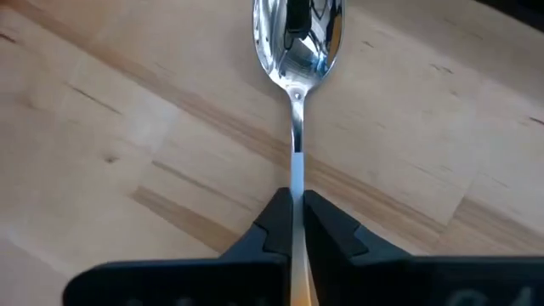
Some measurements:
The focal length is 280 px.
### What distance is there between the wooden desk seen at [127, 127] and the spoon seen at [298, 51]?
About 2.9 inches.

### distance from the spot at [113, 206] to the spot at [88, 235]?
About 0.6 inches.

### Guess how far the spoon seen at [298, 51] is from the lens.
About 3.8 inches.

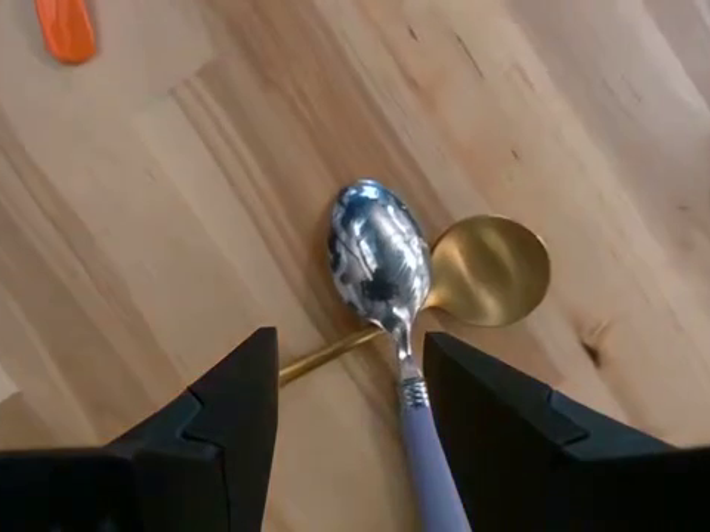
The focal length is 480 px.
### What distance is there between the blue-purple-handled spoon seen at [379, 266] and the all-gold spoon seen at [485, 274]?
About 1.6 inches.

### distance from the spot at [619, 277] to the spot at [195, 389]?
About 6.6 inches.

### Guess how far the spot at [132, 325] is from the lens.
About 6.5 inches.

